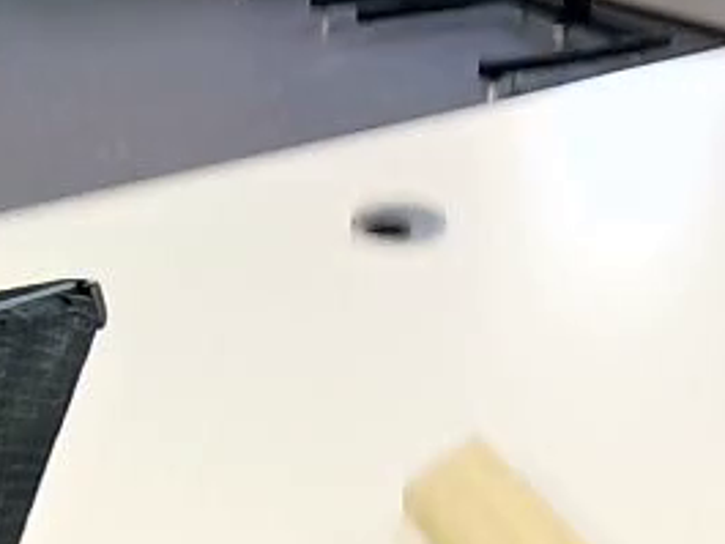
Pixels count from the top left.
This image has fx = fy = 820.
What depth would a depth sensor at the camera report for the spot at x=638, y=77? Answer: about 70.6 centimetres
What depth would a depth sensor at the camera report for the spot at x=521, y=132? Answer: about 60.7 centimetres
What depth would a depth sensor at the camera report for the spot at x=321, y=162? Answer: about 57.1 centimetres
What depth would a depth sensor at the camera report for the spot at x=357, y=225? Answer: about 49.5 centimetres
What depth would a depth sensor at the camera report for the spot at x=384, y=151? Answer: about 58.3 centimetres
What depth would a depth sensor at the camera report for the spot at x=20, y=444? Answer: about 9.1 centimetres
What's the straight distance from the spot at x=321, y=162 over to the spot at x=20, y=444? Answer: about 48.9 centimetres
